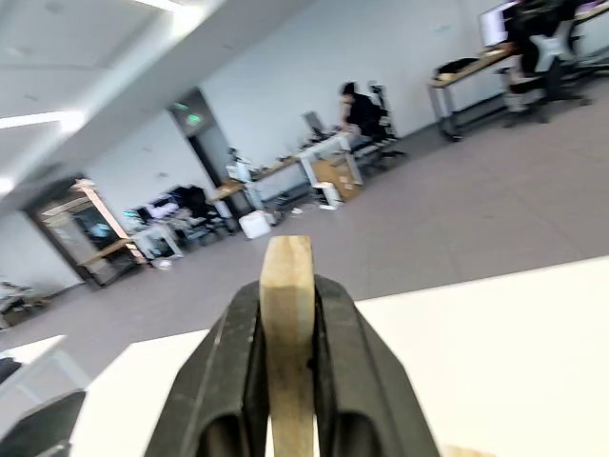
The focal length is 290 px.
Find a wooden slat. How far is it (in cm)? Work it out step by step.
Location: (286, 278)
Opposite edges: (266, 346), (311, 346)
Size in the image = 311 - 266 = 45 px
Physical size ≈ 1.1 cm
Depth = focal length · physical size / size in the image = 290 · 1.1 / 45 = 7.1 cm
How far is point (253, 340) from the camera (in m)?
0.066
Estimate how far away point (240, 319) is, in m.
0.071
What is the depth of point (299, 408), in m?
0.080
